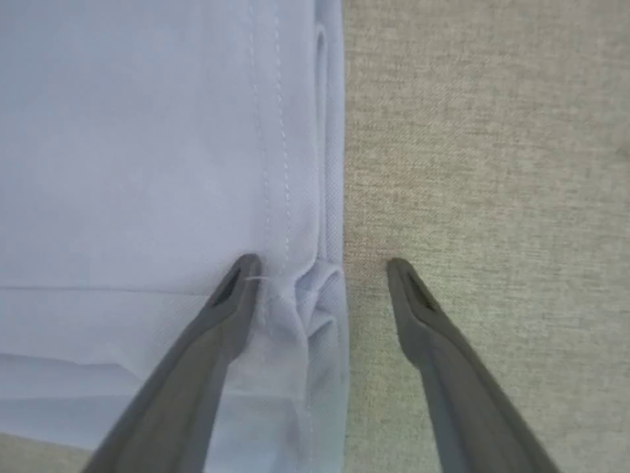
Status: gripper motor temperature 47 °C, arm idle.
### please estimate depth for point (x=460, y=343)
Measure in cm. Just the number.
7.5

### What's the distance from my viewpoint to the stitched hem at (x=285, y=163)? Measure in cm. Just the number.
10.2

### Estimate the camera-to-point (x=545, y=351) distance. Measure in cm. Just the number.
10.7

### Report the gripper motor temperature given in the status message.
The gripper motor temperature is 47 °C.

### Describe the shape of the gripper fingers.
They are long and narrow with rounded tips.

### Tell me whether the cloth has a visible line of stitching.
Yes, a line of stitching runs along the cloth near its edge.

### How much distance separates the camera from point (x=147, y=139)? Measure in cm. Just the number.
10.6

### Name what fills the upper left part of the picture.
It is a piece of pale blue-grey fabric.

